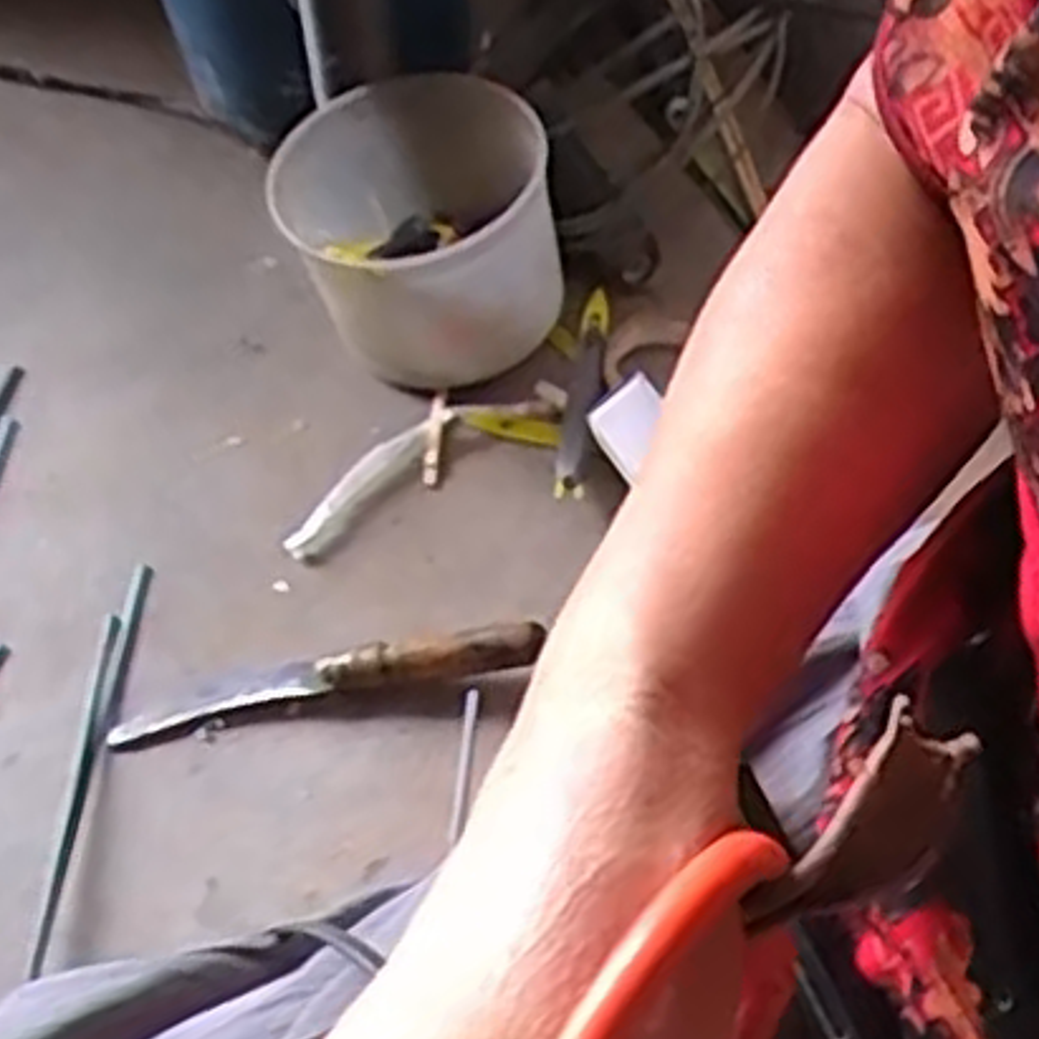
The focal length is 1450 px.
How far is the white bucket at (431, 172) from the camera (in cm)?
88.1
